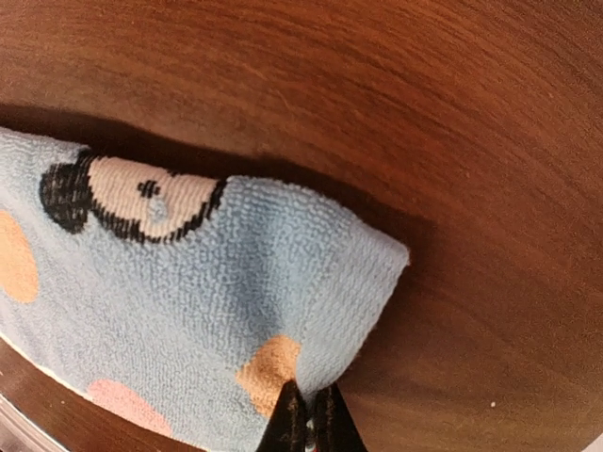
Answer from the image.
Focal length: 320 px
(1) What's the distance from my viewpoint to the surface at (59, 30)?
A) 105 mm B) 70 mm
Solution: B) 70 mm
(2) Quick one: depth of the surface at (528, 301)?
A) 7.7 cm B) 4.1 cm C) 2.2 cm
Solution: A) 7.7 cm
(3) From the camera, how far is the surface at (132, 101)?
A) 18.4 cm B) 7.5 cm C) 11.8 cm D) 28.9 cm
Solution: B) 7.5 cm
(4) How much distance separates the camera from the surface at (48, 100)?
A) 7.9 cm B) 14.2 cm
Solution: A) 7.9 cm
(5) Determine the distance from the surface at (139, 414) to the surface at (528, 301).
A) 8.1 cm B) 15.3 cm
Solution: B) 15.3 cm
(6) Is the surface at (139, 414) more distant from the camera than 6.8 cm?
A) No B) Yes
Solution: B) Yes
